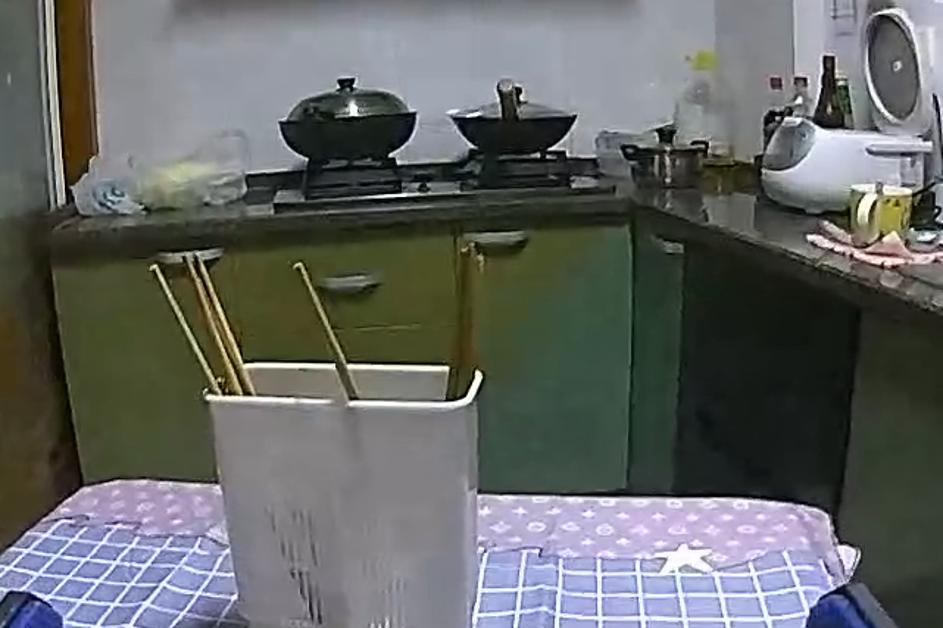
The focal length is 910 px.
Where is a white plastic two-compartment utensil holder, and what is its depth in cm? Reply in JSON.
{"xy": [353, 508], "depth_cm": 47.6}
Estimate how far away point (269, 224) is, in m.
1.855
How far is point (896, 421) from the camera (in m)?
1.026
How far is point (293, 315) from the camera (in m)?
1.919
